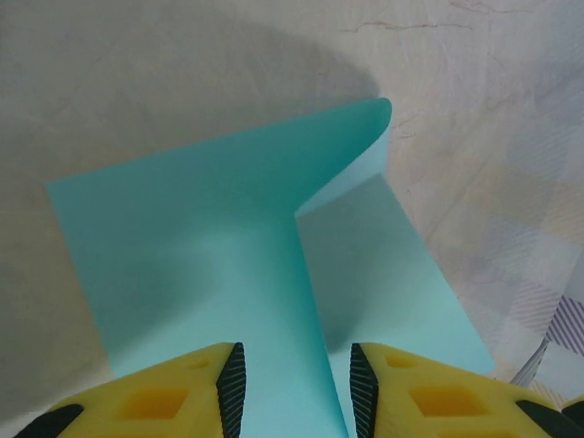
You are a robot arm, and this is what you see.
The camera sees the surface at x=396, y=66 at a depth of 123 millimetres.
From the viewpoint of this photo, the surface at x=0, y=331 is 73 millimetres away.
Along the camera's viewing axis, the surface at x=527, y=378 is 643 millimetres out.
